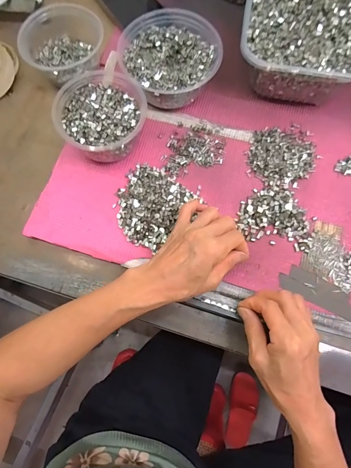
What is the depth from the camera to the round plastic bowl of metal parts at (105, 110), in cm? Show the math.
Edges: (51, 115), (146, 115)
Actual size parallel to the image plane ≈ 12.9 cm
Size in pixels = 146 - 51 = 95 px
Focal length ≈ 290 px
Depth = focal length · actual size / size in pixels = 290 · 12.9 / 95 = 39.4 cm
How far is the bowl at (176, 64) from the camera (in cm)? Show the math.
Edges: (117, 54), (223, 54)
Actual size parallel to the image plane ≈ 15.0 cm
Size in pixels = 223 - 117 = 106 px
Depth = focal length · actual size / size in pixels = 290 · 15.0 / 106 = 41.0 cm
